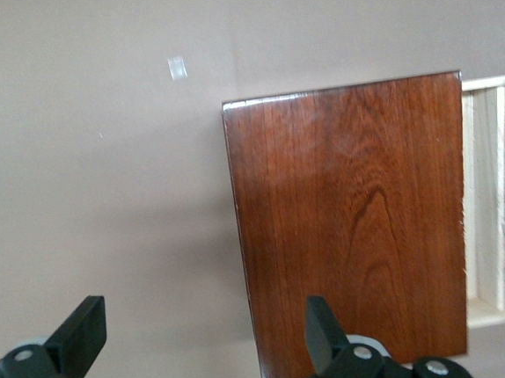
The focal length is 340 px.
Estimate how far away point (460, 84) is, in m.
0.361
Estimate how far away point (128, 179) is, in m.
0.575
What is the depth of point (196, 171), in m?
0.576
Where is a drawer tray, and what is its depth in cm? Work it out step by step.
Location: (487, 193)
Opposite edges: (483, 78), (483, 324)
Size in pixels = 324 − 78 = 246 px
Real size ≈ 32.2 cm
Distance = focal length × real size ÷ size in pixels = 340 × 32.2 ÷ 246 = 44.5 cm
